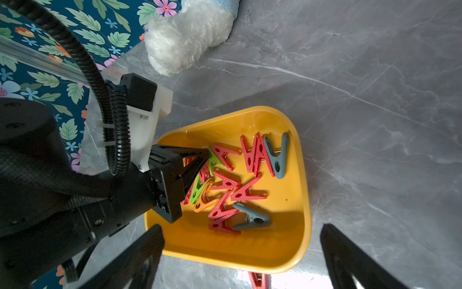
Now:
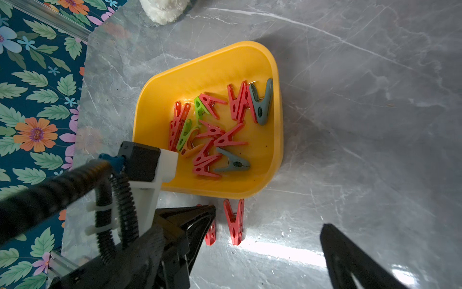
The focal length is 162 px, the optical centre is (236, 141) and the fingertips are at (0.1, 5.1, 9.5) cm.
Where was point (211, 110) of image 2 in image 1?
[225, 161]
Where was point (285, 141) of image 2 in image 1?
[309, 198]
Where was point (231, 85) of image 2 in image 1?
[244, 136]
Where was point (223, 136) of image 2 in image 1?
[240, 190]
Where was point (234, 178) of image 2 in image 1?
[255, 235]
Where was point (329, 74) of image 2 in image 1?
[343, 128]
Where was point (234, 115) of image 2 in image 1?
[250, 168]
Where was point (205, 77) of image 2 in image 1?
[217, 130]
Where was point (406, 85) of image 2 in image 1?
[423, 141]
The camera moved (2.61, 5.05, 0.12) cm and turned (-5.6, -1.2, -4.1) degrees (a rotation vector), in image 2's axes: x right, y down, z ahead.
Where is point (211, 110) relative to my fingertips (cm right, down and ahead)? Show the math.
In image 1: (225, 161)
Lens distortion: small, but non-square pixels can throw off triangulation
Depth by eye ≈ 26.4 cm
Right of the camera ≈ -4.0 cm
Down from the camera ≈ -4.7 cm
Offset = (right, down, depth) − fingertips = (-4.0, -4.7, 26.4) − (0.1, 5.1, 9.5) = (-4.1, -9.8, 16.9) cm
Is that point where the fingertips would close? no
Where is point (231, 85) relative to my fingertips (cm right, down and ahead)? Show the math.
In image 1: (244, 136)
Lens distortion: small, but non-square pixels can throw off triangulation
Depth by eye ≈ 25.3 cm
Right of the camera ≈ -0.7 cm
Down from the camera ≈ -8.2 cm
Offset = (right, down, depth) − fingertips = (-0.7, -8.2, 25.3) − (0.1, 5.1, 9.5) = (-0.8, -13.3, 15.8) cm
Is that point where the fingertips would close? no
